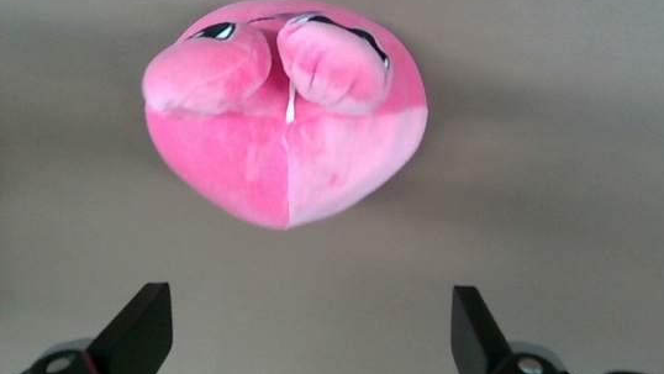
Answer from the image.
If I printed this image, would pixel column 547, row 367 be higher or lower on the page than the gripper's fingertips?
lower
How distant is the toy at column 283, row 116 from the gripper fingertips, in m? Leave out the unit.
0.105
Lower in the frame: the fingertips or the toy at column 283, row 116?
the fingertips
